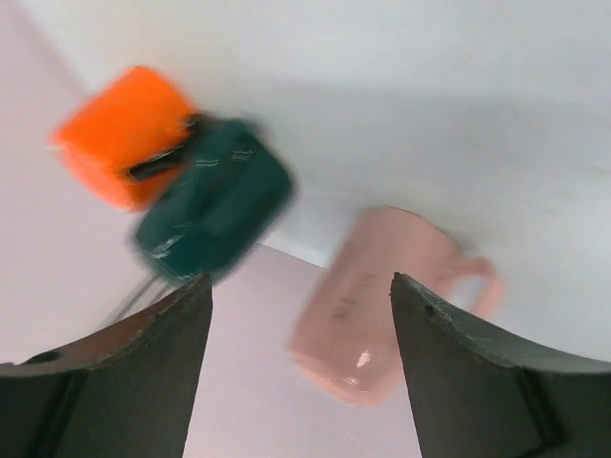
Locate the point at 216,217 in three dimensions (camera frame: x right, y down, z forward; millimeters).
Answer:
(-58, -7, 257)

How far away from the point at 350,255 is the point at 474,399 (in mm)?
192

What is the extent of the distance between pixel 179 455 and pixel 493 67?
0.17 m

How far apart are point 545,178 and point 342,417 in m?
0.28

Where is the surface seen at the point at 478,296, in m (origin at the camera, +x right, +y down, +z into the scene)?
(0.120, 0.047, 0.267)

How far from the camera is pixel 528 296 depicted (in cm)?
24.3

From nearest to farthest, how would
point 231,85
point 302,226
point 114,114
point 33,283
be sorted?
point 231,85 → point 114,114 → point 302,226 → point 33,283

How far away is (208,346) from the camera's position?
454mm

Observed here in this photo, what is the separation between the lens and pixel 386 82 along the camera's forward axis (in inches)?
7.22

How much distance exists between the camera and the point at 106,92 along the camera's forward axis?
0.942 feet

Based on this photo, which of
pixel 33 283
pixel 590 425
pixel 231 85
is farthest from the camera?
pixel 33 283

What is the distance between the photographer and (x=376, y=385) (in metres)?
0.22

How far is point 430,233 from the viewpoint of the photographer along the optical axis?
0.25 metres

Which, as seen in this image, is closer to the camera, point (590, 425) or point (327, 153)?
point (590, 425)

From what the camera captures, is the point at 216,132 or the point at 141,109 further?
the point at 141,109

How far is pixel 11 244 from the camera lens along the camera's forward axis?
15.52 inches

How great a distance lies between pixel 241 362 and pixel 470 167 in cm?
33.2

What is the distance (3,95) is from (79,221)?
14.3 cm

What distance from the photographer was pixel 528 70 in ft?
0.47

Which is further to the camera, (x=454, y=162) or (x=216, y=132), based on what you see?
(x=216, y=132)

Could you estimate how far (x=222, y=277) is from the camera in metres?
0.28

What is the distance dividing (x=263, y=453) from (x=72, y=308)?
11.16 inches

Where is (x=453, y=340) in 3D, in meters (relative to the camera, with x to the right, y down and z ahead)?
(0.033, 0.025, 0.087)
